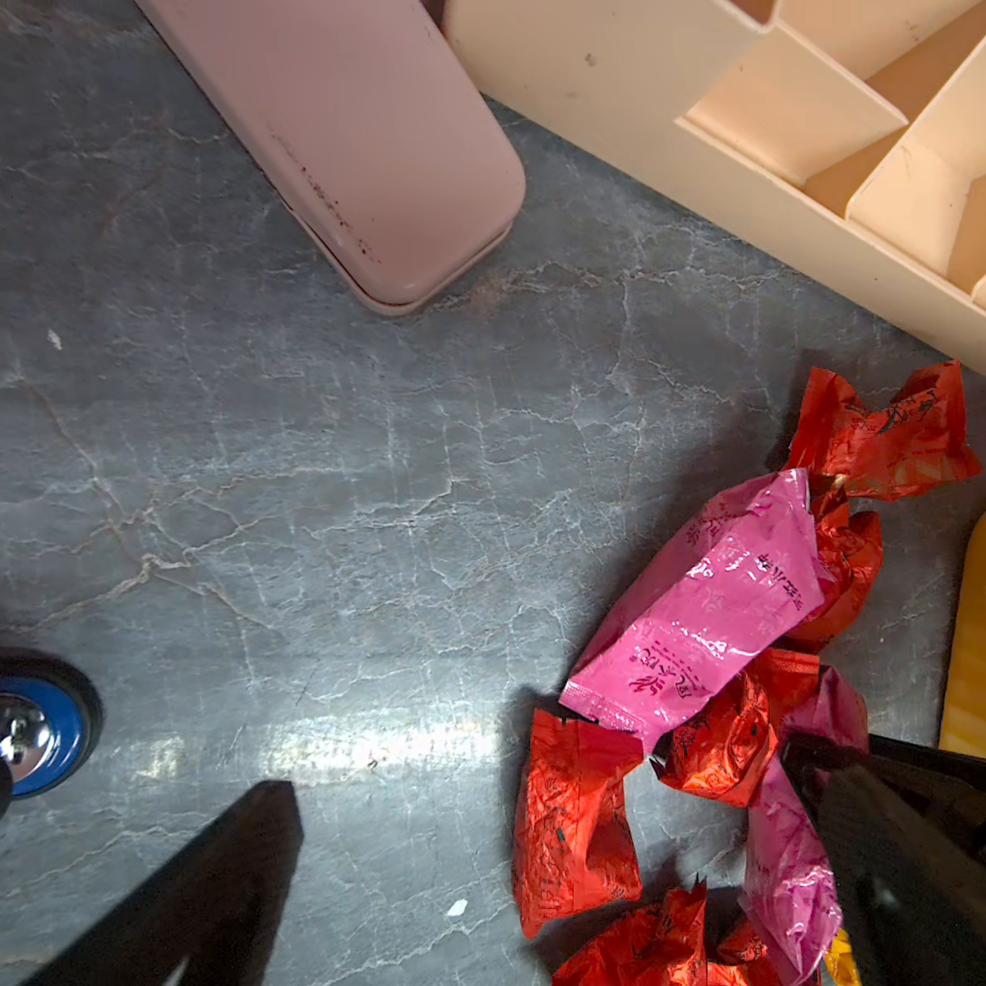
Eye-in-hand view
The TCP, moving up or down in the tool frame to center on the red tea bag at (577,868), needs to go 0.134 meters down.
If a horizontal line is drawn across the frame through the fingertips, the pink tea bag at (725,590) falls above it.
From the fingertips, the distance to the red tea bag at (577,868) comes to 0.151 meters.
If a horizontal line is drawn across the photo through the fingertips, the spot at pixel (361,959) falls below it.
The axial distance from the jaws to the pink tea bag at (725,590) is 0.114 meters.
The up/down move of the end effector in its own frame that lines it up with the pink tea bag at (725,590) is 0.043 meters down.
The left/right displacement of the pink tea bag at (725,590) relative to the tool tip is 0.064 meters right.
